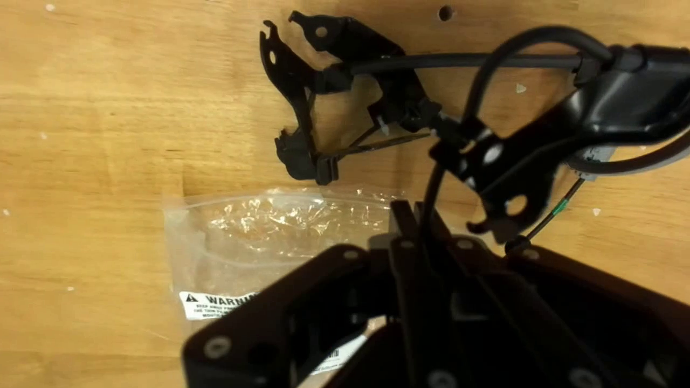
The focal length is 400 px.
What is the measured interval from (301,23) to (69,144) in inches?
7.64

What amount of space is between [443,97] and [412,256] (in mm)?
192

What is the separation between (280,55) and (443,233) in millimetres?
173

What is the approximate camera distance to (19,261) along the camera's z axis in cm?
32.3

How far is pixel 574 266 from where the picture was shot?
0.12 meters

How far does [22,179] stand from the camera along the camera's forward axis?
0.987ft

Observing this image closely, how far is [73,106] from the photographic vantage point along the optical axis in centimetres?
28.4

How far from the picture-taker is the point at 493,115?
11.36 inches

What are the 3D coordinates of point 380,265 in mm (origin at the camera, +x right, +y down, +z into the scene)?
(11, 22, 125)

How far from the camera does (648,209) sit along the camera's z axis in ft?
1.03

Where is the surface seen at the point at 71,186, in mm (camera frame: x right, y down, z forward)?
(-210, -7, 303)

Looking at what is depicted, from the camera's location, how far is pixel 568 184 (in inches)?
12.05

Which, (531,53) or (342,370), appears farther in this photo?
(531,53)

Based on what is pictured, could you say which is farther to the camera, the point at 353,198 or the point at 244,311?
the point at 353,198

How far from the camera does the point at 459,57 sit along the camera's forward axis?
26.5 cm

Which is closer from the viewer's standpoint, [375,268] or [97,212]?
[375,268]

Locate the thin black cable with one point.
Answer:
[431,193]

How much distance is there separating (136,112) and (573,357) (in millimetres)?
301
